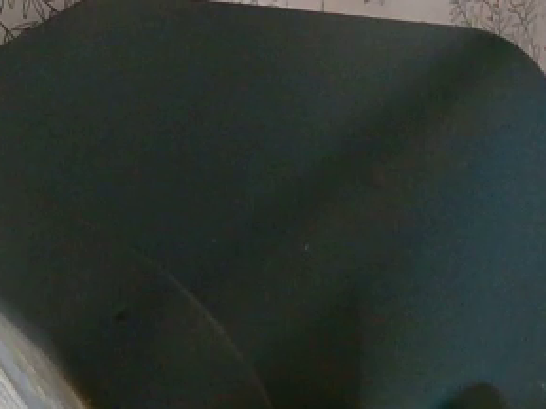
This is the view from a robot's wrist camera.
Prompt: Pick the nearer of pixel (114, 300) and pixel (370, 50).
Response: Pixel (114, 300).

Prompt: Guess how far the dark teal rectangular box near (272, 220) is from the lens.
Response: Roughly 8.5 cm.

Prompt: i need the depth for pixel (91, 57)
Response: Roughly 14.4 cm.

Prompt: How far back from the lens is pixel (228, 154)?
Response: Roughly 9.7 cm.

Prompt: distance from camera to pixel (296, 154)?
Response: Roughly 9.3 cm.

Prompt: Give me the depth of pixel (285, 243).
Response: Roughly 8.3 cm.

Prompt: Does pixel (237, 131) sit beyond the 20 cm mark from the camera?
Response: No.

